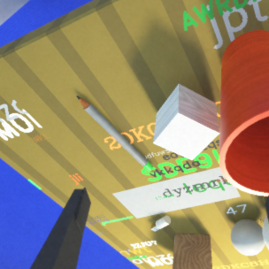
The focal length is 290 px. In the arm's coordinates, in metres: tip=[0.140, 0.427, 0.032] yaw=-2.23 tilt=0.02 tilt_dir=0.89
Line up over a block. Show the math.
Block: at (186, 123)
Spot straight below the gripper: (180, 58)
Offset right in the picture ≈ 0.004 m
Offset up in the picture ≈ -0.033 m
Picture right, in the arm's axes = (cos(yaw), sin(yaw)) = (cos(-2.23), sin(-2.23)) = (-0.612, -0.790)
Picture up, in the arm's axes = (-sin(yaw), cos(yaw)) = (0.790, -0.612)
Move = offset right · picture right + offset up · picture up = 0.004 · (-0.612, -0.790) + (-0.033) · (0.790, -0.612) = (-0.029, 0.017) m
Goal = tip + move = (0.140, 0.427) + (-0.029, 0.017) = (0.111, 0.444) m
Distance to move = √((-0.029)² + 0.017²) = 0.034 m
Lined up before the move (within 0.02 m)? 0.034 ≥ 0.02, so no
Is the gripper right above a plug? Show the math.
Plug: at (160, 223)
Spot straight below the gripper: (180, 58)
Offset right in the picture ≈ -0.025 m
Offset up in the picture ≈ -0.233 m
Picture right, in the arm's axes = (cos(yaw), sin(yaw)) = (cos(-2.23), sin(-2.23)) = (-0.612, -0.790)
Picture up, in the arm's axes = (-sin(yaw), cos(yaw)) = (0.790, -0.612)
Move = offset right · picture right + offset up · picture up = -0.025 · (-0.612, -0.790) + (-0.233) · (0.790, -0.612) = (-0.169, 0.162) m
Goal = tip + move = (0.140, 0.427) + (-0.169, 0.162) = (-0.029, 0.589) m
Distance to move = √((-0.169)² + 0.162²) = 0.234 m
Lined up (within 0.02 m)? 0.234 ≥ 0.02, so no
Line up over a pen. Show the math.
Pen: at (115, 134)
Spot straight below the gripper: (180, 58)
Offset right in the picture ≈ -0.061 m
Offset up in the picture ≈ -0.075 m
Picture right, in the arm's axes = (cos(yaw), sin(yaw)) = (cos(-2.23), sin(-2.23)) = (-0.612, -0.790)
Picture up, in the arm's axes = (-sin(yaw), cos(yaw)) = (0.790, -0.612)
Move = offset right · picture right + offset up · picture up = -0.061 · (-0.612, -0.790) + (-0.075) · (0.790, -0.612) = (-0.022, 0.094) m
Goal = tip + move = (0.140, 0.427) + (-0.022, 0.094) = (0.118, 0.521) m
Distance to move = √((-0.022)² + 0.094²) = 0.097 m
Lined up before the move (within 0.02 m)? 0.097 ≥ 0.02, so no
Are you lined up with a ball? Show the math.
Ball: at (248, 237)
Spot straight below the gripper: (180, 58)
Offset right in the picture ≈ 0.082 m
Offset up in the picture ≈ -0.220 m
Picture right, in the arm's axes = (cos(yaw), sin(yaw)) = (cos(-2.23), sin(-2.23)) = (-0.612, -0.790)
Picture up, in the arm's axes = (-sin(yaw), cos(yaw)) = (0.790, -0.612)
Move = offset right · picture right + offset up · picture up = 0.082 · (-0.612, -0.790) + (-0.220) · (0.790, -0.612) = (-0.224, 0.070) m
Goal = tip + move = (0.140, 0.427) + (-0.224, 0.070) = (-0.084, 0.497) m
Distance to move = √((-0.224)² + 0.070²) = 0.235 m
Lined up (within 0.02 m)? 0.235 ≥ 0.02, so no
